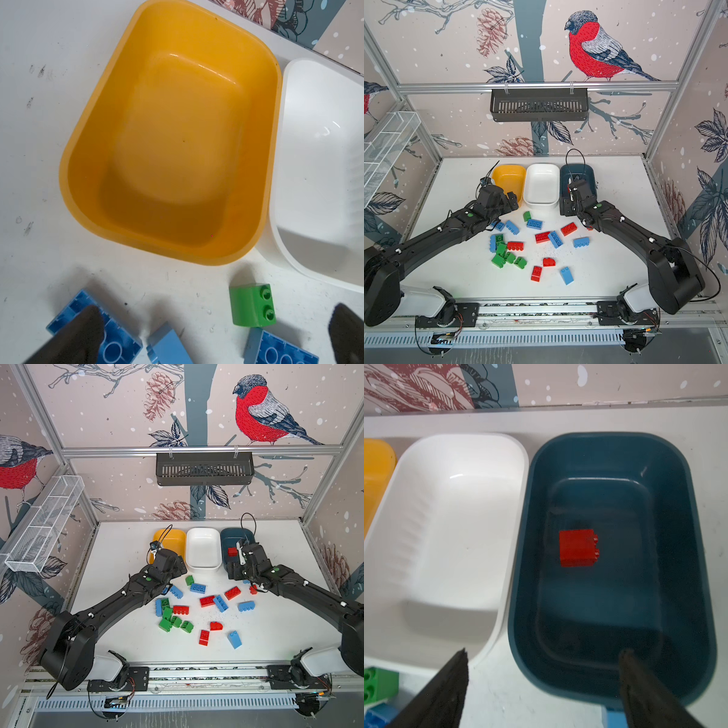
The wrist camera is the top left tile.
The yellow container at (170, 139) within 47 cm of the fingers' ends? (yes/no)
Yes.
